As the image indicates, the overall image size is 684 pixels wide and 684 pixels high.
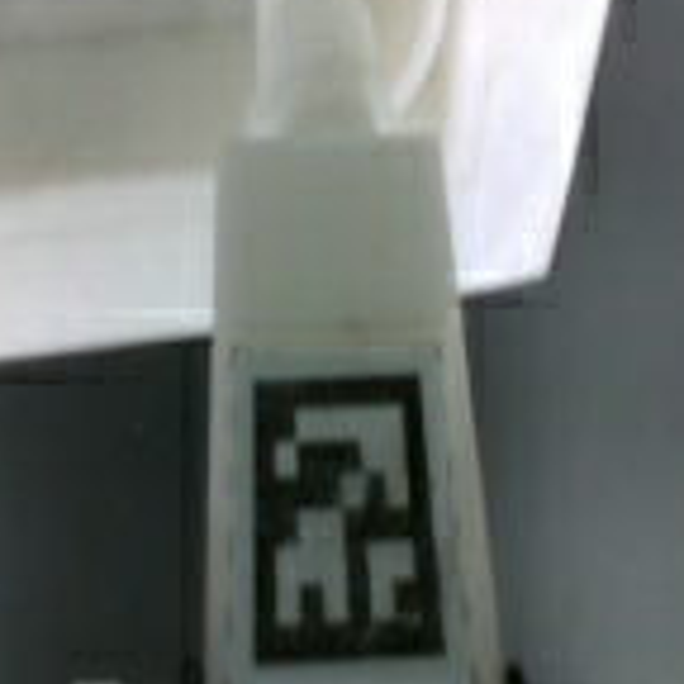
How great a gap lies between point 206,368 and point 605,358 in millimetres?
122

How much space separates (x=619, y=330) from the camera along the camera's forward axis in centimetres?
23.0

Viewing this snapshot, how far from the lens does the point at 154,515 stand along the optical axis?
24.9cm

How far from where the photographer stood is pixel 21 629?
27.3cm

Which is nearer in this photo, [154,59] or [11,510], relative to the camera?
[154,59]

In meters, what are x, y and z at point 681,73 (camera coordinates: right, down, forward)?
(0.082, -0.037, 0.187)

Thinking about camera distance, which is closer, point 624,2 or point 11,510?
point 624,2

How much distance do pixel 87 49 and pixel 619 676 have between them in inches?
11.24

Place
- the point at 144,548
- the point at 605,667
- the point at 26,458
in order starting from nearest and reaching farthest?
the point at 26,458 → the point at 144,548 → the point at 605,667

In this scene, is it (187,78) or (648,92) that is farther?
(648,92)

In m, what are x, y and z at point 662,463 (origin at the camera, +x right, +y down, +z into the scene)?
(0.110, 0.024, 0.266)

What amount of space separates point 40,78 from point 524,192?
10.2cm

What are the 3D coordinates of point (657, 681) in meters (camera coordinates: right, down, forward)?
(0.143, 0.087, 0.351)

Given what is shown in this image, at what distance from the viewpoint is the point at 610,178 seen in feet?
0.658

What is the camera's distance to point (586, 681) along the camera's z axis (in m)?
0.343

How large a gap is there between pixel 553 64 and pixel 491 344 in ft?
0.290

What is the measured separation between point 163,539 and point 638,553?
7.05 inches

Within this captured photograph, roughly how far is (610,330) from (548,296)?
24 millimetres

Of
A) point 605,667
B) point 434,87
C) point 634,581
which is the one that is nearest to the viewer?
point 434,87

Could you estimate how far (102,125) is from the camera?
15.1 centimetres

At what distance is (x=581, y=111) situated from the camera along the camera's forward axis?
0.489 feet

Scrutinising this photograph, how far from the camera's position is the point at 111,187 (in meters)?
0.146

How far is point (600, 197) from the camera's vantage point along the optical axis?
20.3 centimetres
